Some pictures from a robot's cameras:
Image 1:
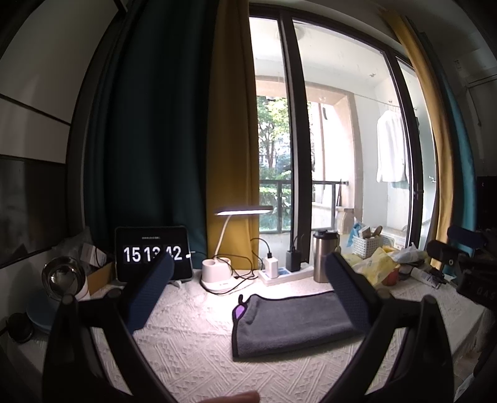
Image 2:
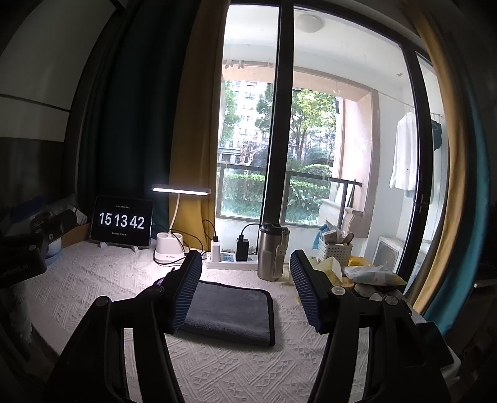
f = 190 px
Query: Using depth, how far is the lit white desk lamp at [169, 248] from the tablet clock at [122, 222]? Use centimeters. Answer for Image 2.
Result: 21.7
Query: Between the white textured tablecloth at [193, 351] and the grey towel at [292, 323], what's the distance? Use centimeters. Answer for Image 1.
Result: 21.5
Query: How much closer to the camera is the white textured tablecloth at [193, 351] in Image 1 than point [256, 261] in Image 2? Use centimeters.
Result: 35.4
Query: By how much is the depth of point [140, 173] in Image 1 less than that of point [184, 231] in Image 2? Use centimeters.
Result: 8.7
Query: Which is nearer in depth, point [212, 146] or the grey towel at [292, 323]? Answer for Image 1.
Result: grey towel at [292, 323]
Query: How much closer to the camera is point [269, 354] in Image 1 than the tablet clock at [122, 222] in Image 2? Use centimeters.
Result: 33.9
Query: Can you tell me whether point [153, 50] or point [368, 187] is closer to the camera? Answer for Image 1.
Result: point [153, 50]
